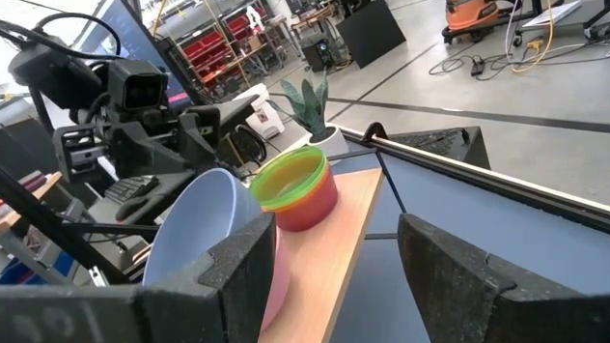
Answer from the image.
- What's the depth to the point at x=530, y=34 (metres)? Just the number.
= 2.743
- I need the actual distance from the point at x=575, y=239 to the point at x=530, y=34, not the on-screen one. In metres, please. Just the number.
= 3.187
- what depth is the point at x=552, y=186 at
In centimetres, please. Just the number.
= 142.2
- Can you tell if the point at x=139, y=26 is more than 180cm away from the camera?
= nope
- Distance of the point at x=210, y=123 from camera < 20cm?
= nope
